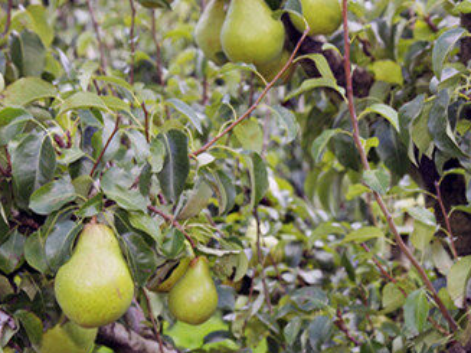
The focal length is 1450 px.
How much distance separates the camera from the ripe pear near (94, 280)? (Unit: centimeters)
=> Looks like 128.3 centimeters.
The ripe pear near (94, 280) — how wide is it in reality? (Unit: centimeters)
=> The ripe pear near (94, 280): about 6.7 centimeters.
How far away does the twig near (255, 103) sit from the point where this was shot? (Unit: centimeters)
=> 140.4 centimeters or so.
